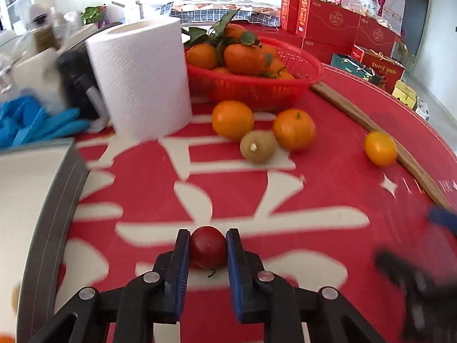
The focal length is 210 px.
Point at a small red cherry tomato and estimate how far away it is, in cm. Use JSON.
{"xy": [207, 246], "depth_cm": 10.1}
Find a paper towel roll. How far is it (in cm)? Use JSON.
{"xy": [140, 76], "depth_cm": 14.3}
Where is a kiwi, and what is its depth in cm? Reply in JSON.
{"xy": [258, 146], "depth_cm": 16.0}
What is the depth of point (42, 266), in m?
0.097
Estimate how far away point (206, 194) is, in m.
0.154
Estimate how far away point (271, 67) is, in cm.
21.1
